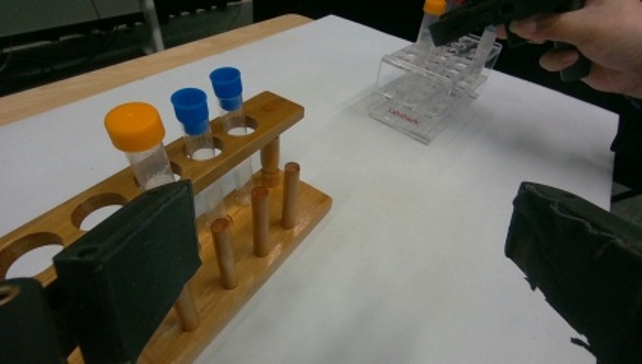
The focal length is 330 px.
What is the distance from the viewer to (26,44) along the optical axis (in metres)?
1.628

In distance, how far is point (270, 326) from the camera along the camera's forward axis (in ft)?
0.663

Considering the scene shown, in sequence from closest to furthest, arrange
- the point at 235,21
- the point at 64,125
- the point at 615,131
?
the point at 64,125 < the point at 615,131 < the point at 235,21

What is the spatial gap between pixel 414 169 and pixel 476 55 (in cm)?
16.8

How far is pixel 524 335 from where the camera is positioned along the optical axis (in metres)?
0.212

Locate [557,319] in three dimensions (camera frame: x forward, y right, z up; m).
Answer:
(0.222, 0.162, -0.093)

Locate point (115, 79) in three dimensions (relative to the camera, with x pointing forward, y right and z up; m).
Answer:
(0.429, -0.270, 0.135)

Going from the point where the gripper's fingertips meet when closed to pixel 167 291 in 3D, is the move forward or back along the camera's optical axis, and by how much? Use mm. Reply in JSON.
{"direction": "back", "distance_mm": 39}

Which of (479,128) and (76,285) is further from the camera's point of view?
(479,128)

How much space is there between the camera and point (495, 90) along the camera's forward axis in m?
0.475

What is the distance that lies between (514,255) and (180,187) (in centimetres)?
8.8

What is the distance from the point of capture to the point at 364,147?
34.5 cm

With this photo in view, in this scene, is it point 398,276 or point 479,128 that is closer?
point 398,276

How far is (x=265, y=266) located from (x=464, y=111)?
1.096 ft

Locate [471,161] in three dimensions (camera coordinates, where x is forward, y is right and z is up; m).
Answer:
(0.345, 0.158, 0.022)

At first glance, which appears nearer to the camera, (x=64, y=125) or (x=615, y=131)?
(x=64, y=125)

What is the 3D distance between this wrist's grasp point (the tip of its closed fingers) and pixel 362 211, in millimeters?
168

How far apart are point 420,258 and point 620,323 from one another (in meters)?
0.193

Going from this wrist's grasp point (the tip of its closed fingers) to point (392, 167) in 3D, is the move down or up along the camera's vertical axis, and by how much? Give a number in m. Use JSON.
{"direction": "up", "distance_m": 0.022}

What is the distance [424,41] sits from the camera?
0.367 metres

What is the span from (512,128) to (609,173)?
0.107m

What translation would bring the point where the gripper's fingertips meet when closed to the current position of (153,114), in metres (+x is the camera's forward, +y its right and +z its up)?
(0.024, -0.080, 0.036)

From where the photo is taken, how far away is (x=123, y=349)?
61 mm

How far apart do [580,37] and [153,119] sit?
0.334 meters

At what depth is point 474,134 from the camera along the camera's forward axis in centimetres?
38.5

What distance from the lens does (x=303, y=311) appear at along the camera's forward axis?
211mm

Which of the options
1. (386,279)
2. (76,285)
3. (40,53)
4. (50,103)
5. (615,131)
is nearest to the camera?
(76,285)
